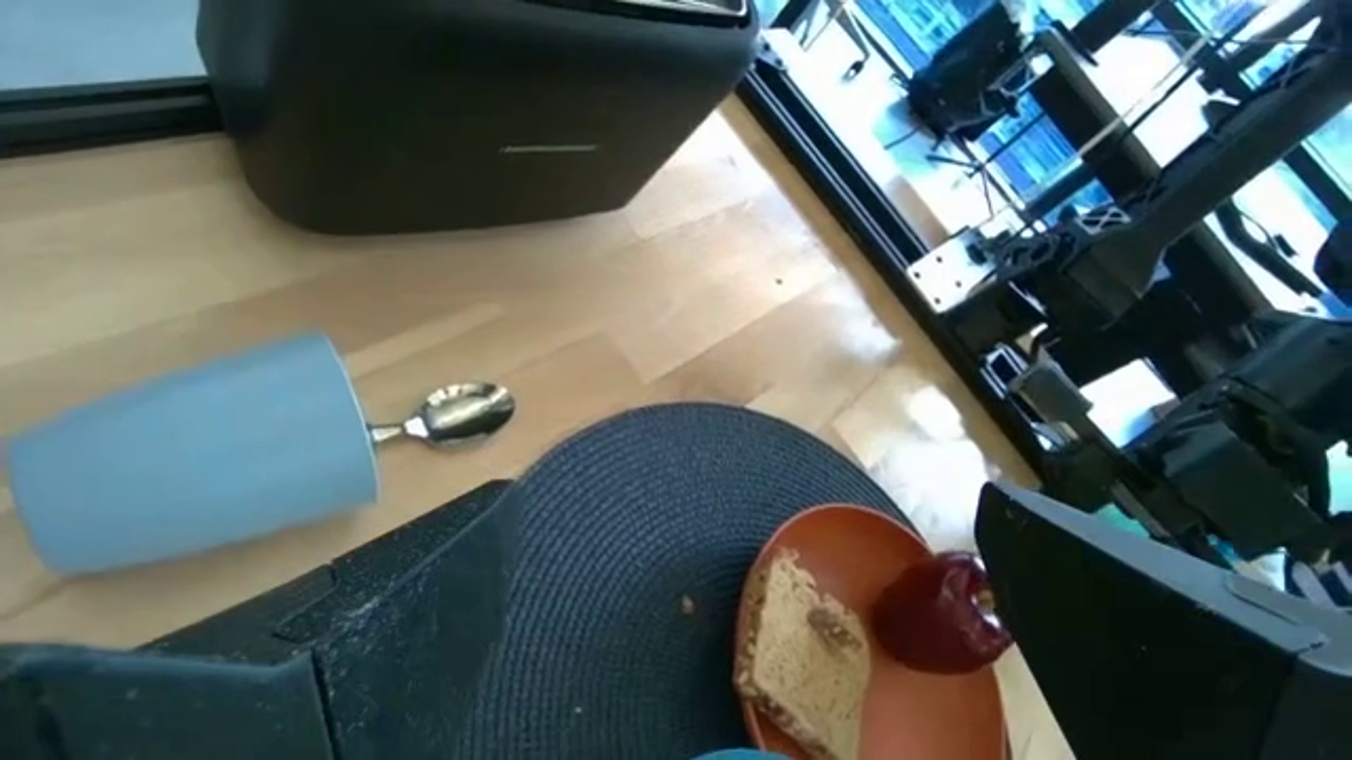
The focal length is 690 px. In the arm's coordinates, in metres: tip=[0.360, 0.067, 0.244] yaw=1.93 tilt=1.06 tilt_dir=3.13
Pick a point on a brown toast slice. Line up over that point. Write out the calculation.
Brown toast slice: pixel (805, 647)
Where the gripper would land: (393, 716)
Gap right in the picture ≈ 0.198 m
Gap up in the picture ≈ 0.046 m
Picture right, in the arm's axes = (cos(yaw), sin(yaw)) = (cos(1.93), sin(1.93)) = (-0.352, 0.936)
Picture up, in the arm's axes = (-sin(yaw), cos(yaw)) = (-0.936, -0.352)
Move = gap right × picture right + gap up × picture up = 0.198 × (-0.352, 0.936) + 0.046 × (-0.936, -0.352) = (-0.113, 0.169) m
New position = tip + move = (0.360, 0.067) + (-0.113, 0.169) = (0.247, 0.236) m
Length of the move = √((-0.113)² + 0.169²) = 0.203 m
Lined up before moving (within 0.02 m)? 0.203 ≥ 0.02, so no
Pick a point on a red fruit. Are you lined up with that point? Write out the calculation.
Red fruit: pixel (941, 632)
Where the gripper would land: (393, 716)
Gap right in the picture ≈ 0.275 m
Gap up in the picture ≈ 0.057 m
Picture right, in the arm's axes = (cos(yaw), sin(yaw)) = (cos(1.93), sin(1.93)) = (-0.352, 0.936)
Picture up, in the arm's axes = (-sin(yaw), cos(yaw)) = (-0.936, -0.352)
Move = gap right × picture right + gap up × picture up = 0.275 × (-0.352, 0.936) + 0.057 × (-0.936, -0.352) = (-0.150, 0.237) m
New position = tip + move = (0.360, 0.067) + (-0.150, 0.237) = (0.210, 0.304) m
Length of the move = √((-0.150)² + 0.237²) = 0.280 m
Lined up (within 0.02 m)? 0.280 ≥ 0.02, so no
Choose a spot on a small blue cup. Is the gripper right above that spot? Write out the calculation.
Small blue cup: pixel (218, 454)
Where the gripper would land: (393, 716)
Gap right in the picture ≈ -0.090 m
Gap up in the picture ≈ 0.069 m
Picture right, in the arm's axes = (cos(yaw), sin(yaw)) = (cos(1.93), sin(1.93)) = (-0.352, 0.936)
Picture up, in the arm's axes = (-sin(yaw), cos(yaw)) = (-0.936, -0.352)
Move = gap right × picture right + gap up × picture up = -0.090 × (-0.352, 0.936) + 0.069 × (-0.936, -0.352) = (-0.033, -0.109) m
New position = tip + move = (0.360, 0.067) + (-0.033, -0.109) = (0.327, -0.042) m
Length of the move = √((-0.033)² + (-0.109)²) = 0.114 m
Lined up (within 0.02 m)? 0.114 ≥ 0.02, so no
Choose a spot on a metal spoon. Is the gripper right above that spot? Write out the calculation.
Metal spoon: pixel (461, 412)
Where the gripper would land: (393, 716)
Gap right in the picture ≈ -0.002 m
Gap up in the picture ≈ 0.139 m
Picture right, in the arm's axes = (cos(yaw), sin(yaw)) = (cos(1.93), sin(1.93)) = (-0.352, 0.936)
Picture up, in the arm's axes = (-sin(yaw), cos(yaw)) = (-0.936, -0.352)
Move = gap right × picture right + gap up × picture up = -0.002 × (-0.352, 0.936) + 0.139 × (-0.936, -0.352) = (-0.129, -0.051) m
New position = tip + move = (0.360, 0.067) + (-0.129, -0.051) = (0.231, 0.016) m
Length of the move = √((-0.129)² + (-0.051)²) = 0.139 m
Lined up (within 0.02 m)? 0.139 ≥ 0.02, so no
